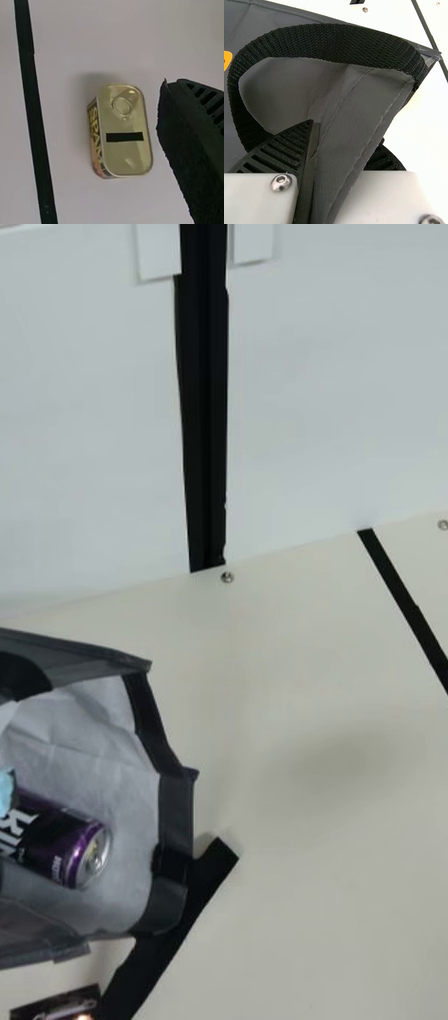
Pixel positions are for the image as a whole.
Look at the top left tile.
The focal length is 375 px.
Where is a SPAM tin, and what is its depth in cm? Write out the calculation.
Location: (123, 157)
Endpoints: (115, 84), (123, 176)
Apparent size = √((123 − 115)² + (176 − 84)²) = 92 px
True size ≈ 9.9 cm
Distance from the camera = focal length × true size / apparent size = 375 × 9.9 / 92 = 40.4 cm
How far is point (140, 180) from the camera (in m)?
0.431
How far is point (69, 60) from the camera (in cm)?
47.0
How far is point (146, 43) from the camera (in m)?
0.501
